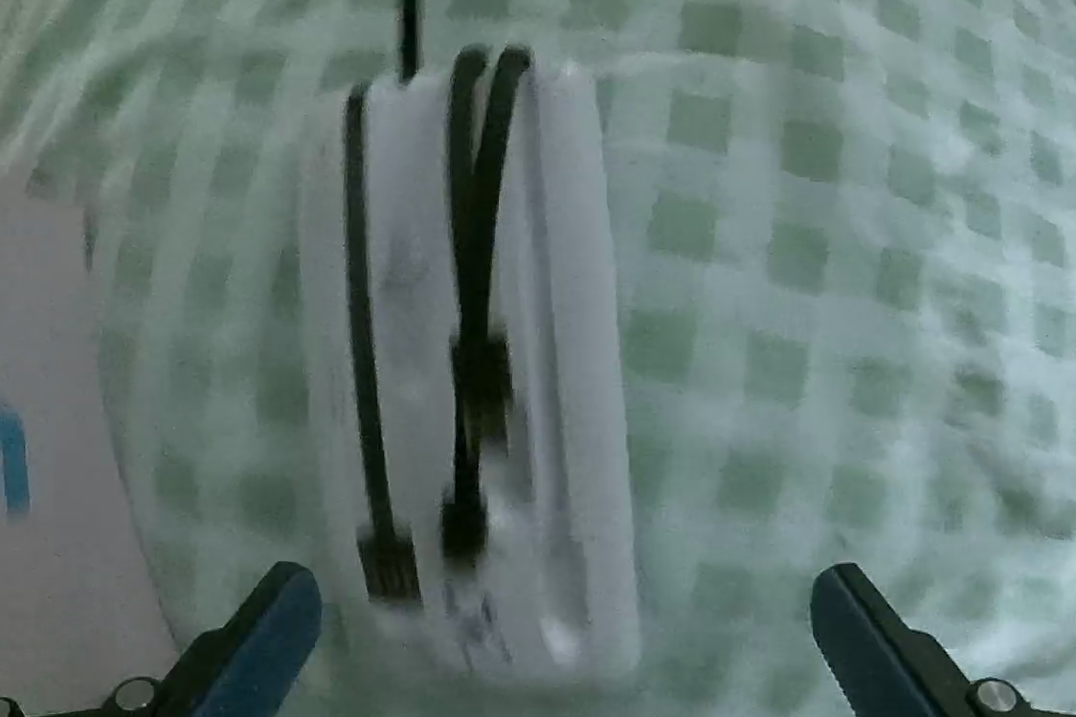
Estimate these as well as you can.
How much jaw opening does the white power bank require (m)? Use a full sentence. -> The physical width of the white power bank comes out to 0.063 metres.
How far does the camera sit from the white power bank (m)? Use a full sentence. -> In camera coordinates, the white power bank has a depth of 0.115 metres.
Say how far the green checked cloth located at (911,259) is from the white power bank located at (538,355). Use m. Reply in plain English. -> Straight-line distance, the green checked cloth to the white power bank: 0.087 metres.
